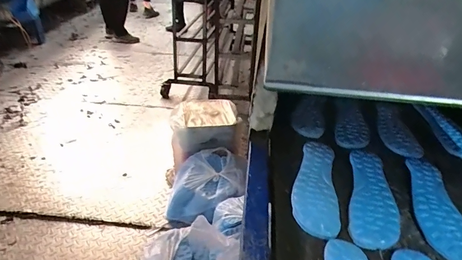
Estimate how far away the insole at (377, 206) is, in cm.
57.4
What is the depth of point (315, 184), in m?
0.588
